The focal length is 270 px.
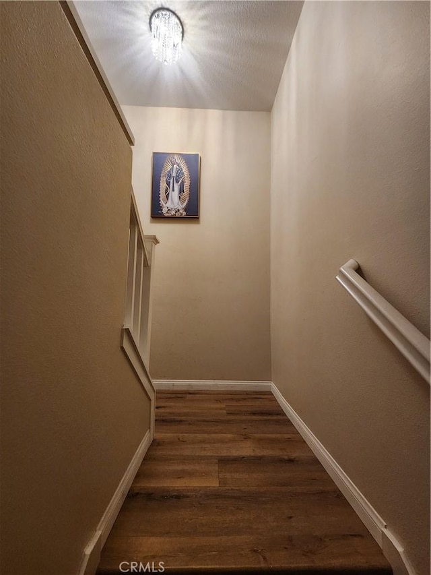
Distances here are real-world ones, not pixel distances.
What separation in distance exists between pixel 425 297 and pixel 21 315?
3.70ft

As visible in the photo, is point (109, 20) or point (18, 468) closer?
point (18, 468)

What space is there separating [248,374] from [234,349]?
30 cm

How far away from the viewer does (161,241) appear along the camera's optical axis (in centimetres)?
294

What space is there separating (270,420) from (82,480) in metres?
1.52

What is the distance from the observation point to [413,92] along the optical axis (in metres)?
0.90

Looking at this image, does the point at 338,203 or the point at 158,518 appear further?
the point at 338,203

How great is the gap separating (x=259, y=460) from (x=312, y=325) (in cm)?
85

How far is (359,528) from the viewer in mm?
1051

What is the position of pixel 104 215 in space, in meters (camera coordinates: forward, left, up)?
(1.03, 0.43, 0.28)

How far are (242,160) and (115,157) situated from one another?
86.7 inches

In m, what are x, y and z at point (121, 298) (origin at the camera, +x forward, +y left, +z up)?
(1.23, 0.43, -0.05)

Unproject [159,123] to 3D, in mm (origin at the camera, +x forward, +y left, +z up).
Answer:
(2992, 627, 1846)

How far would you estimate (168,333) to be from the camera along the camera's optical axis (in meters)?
2.87

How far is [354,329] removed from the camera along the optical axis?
4.03 ft

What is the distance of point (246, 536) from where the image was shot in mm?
1011

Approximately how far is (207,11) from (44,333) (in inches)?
104

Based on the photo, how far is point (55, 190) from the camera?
0.72m

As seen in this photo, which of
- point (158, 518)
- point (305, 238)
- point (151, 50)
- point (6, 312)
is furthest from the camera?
point (151, 50)

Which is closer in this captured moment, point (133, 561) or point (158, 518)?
point (133, 561)

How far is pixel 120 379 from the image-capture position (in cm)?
119

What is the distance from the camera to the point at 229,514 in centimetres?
111

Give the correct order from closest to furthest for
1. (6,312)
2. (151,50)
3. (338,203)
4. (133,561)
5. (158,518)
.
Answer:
(6,312)
(133,561)
(158,518)
(338,203)
(151,50)
